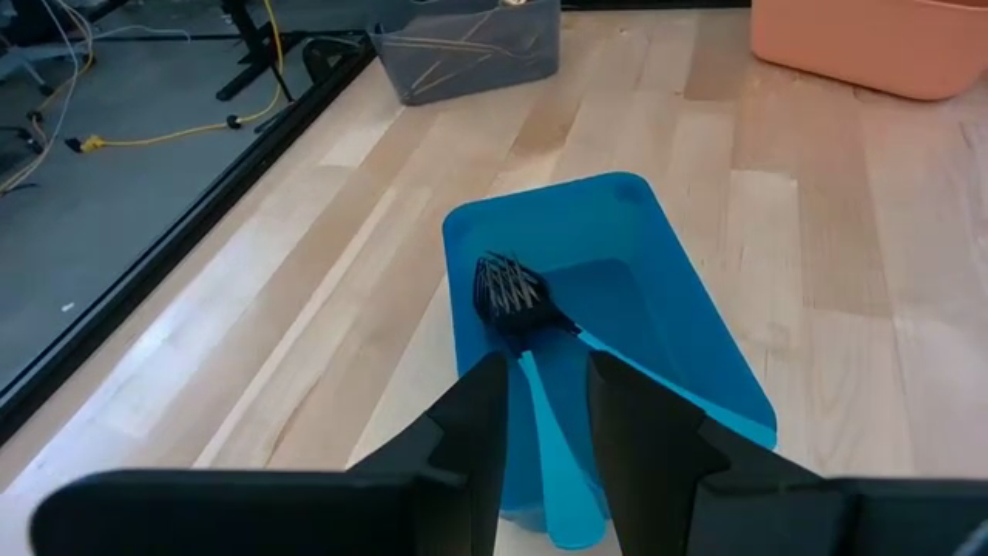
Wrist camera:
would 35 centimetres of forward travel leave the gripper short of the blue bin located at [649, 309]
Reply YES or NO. NO
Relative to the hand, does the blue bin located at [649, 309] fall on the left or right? Right, that's it.
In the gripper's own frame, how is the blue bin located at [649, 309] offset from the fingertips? Go 8.5 centimetres right, 6.9 centimetres down and 19.7 centimetres forward.
